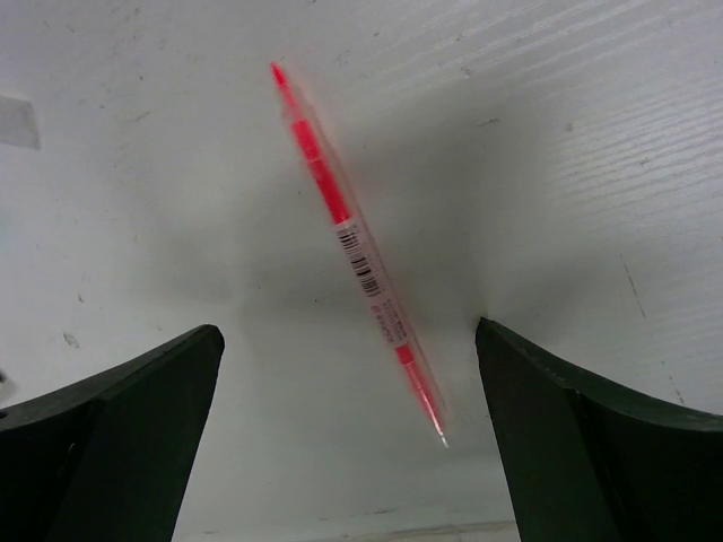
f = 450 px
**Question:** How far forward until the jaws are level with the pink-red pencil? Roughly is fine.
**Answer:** 2 cm

